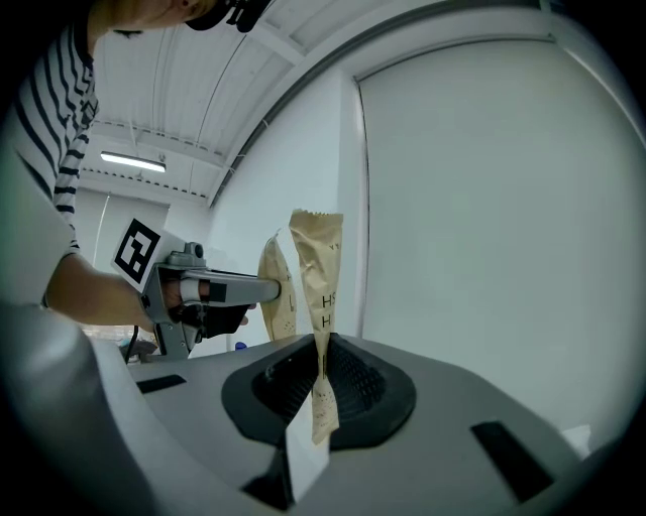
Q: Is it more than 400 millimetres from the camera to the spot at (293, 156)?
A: yes
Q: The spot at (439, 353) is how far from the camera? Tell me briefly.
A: The depth at the spot at (439, 353) is 323 millimetres.
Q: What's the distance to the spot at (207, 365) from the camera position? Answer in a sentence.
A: The camera's distance to the spot at (207, 365) comes out to 51 millimetres.
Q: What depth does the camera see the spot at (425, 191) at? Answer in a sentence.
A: In camera coordinates, the spot at (425, 191) has a depth of 422 millimetres.
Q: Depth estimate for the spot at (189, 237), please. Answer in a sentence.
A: Seen from the camera, the spot at (189, 237) lies at a depth of 2919 millimetres.
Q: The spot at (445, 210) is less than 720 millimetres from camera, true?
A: yes
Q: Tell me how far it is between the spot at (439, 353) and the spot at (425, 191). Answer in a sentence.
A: As the crow flies, the spot at (439, 353) to the spot at (425, 191) is 491 millimetres.
